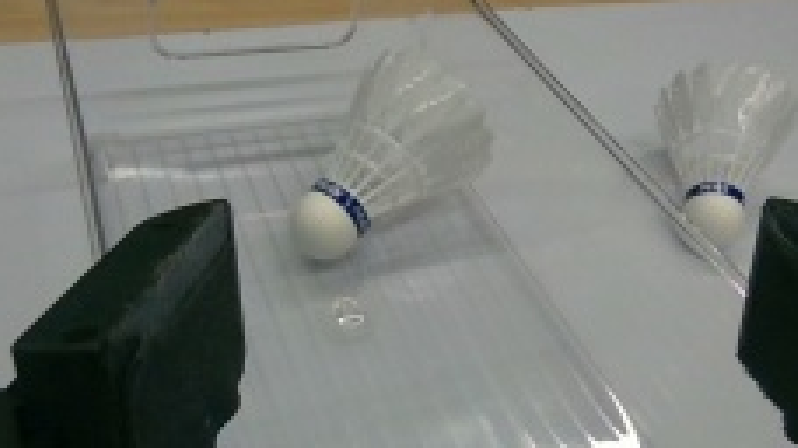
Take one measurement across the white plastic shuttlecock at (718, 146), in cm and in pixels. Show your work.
Physical size ~ 5.1 cm
Opposite edges: (660, 118), (761, 167)
Apparent size = sqrt((761 - 660)**2 + (167 - 118)**2) = 112 px
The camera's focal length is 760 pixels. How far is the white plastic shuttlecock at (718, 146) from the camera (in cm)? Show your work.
Depth = focal length * physical size / apparent size = 760 * 5.1 / 112 = 34.6 cm
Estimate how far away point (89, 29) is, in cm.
30.1
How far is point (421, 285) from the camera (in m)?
0.288
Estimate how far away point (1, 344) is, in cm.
24.1
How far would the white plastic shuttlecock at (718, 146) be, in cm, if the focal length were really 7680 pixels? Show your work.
Depth = focal length * physical size / apparent size = 7680 * 5.1 / 112 = 349.7 cm
